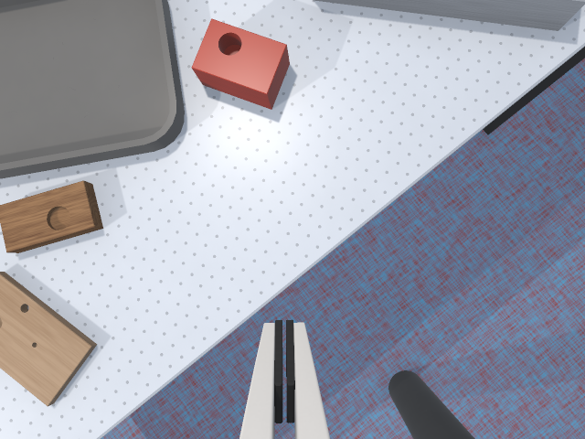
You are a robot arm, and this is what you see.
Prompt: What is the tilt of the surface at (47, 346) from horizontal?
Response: 0 deg.

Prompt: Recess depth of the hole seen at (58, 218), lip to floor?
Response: 5 mm.

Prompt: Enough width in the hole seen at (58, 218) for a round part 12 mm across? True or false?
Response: True.

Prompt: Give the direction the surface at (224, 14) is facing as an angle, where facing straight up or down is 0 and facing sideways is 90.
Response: 0 deg.

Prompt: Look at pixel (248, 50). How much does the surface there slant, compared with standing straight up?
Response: 90 deg.

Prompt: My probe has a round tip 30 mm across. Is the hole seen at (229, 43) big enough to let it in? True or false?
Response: False.

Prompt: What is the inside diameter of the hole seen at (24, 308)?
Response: 7 mm.

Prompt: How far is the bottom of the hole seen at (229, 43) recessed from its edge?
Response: 22 mm.

